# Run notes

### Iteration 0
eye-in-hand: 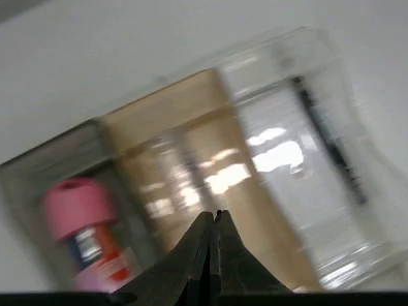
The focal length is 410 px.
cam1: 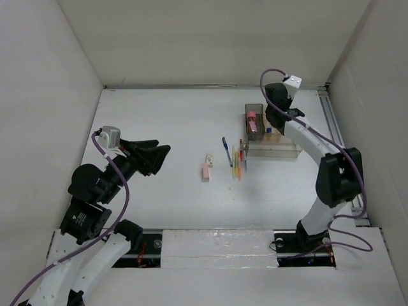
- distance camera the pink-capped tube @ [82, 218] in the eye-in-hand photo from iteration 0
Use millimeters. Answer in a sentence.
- From the look of it, the pink-capped tube @ [82, 218] in the eye-in-hand photo from iteration 0 is 277 millimeters from the camera.

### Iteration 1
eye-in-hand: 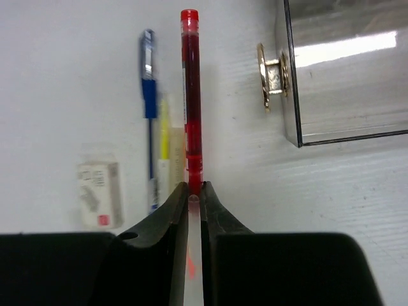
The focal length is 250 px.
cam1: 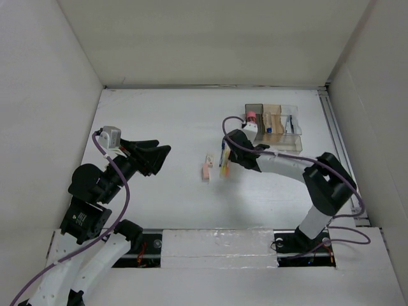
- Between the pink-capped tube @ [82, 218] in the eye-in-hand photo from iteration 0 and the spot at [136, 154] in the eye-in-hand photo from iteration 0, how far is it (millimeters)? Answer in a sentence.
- The 3D distance between the spot at [136, 154] in the eye-in-hand photo from iteration 0 and the pink-capped tube @ [82, 218] in the eye-in-hand photo from iteration 0 comes to 70 millimeters.
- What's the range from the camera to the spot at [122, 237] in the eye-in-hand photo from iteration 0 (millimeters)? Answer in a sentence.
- The depth of the spot at [122, 237] in the eye-in-hand photo from iteration 0 is 285 millimeters.
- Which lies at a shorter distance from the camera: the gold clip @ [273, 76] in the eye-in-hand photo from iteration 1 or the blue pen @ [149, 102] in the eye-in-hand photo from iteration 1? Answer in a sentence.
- Between the gold clip @ [273, 76] in the eye-in-hand photo from iteration 1 and the blue pen @ [149, 102] in the eye-in-hand photo from iteration 1, the one more in the foreground is the gold clip.
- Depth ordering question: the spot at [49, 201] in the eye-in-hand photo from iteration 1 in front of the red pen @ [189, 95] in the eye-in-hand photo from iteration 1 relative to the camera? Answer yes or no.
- No.
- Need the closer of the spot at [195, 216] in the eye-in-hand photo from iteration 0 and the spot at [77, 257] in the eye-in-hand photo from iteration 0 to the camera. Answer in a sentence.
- Comparing how far the spot at [195, 216] in the eye-in-hand photo from iteration 0 and the spot at [77, 257] in the eye-in-hand photo from iteration 0 are from the camera, the nearer is the spot at [77, 257] in the eye-in-hand photo from iteration 0.
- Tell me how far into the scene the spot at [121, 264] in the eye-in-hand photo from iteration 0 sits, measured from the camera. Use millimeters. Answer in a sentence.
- The camera is separated from the spot at [121, 264] in the eye-in-hand photo from iteration 0 by 272 millimeters.
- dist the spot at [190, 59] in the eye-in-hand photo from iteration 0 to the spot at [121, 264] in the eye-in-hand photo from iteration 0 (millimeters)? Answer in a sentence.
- A straight line from the spot at [190, 59] in the eye-in-hand photo from iteration 0 to the spot at [121, 264] in the eye-in-hand photo from iteration 0 would be 176 millimeters long.
